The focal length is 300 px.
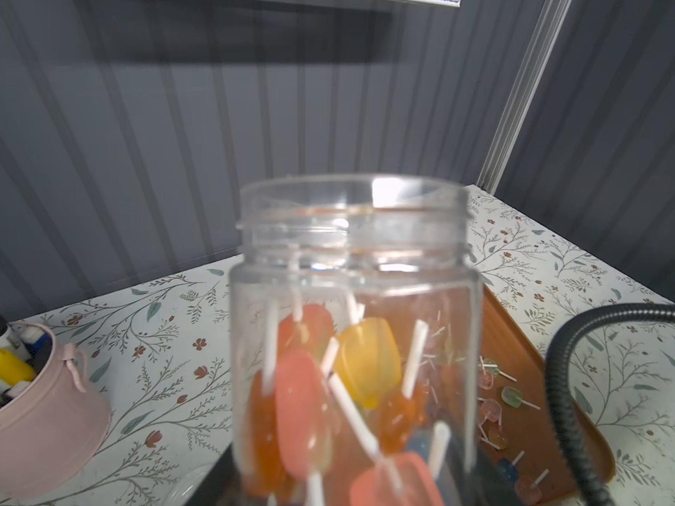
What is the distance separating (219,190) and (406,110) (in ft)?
1.179

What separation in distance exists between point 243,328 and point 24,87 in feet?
1.374

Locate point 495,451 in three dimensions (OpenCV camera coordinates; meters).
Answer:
(0.172, 0.202, 0.320)

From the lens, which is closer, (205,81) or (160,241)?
(205,81)

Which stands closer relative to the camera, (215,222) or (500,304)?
(500,304)

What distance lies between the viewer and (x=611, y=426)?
1.137ft

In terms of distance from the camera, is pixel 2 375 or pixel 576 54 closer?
pixel 2 375

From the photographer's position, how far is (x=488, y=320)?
17.75 inches

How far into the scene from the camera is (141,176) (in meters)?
0.407

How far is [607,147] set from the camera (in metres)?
0.575

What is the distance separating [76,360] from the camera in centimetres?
28.3

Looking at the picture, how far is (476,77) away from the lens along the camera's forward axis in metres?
0.604

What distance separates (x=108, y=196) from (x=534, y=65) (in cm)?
82.2

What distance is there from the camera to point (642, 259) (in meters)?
0.572

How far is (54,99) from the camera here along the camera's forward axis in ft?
1.076

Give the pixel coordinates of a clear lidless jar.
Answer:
[352, 275]

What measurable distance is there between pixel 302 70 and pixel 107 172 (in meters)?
0.283

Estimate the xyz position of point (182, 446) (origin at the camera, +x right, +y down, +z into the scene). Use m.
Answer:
(-0.159, 0.186, 0.315)
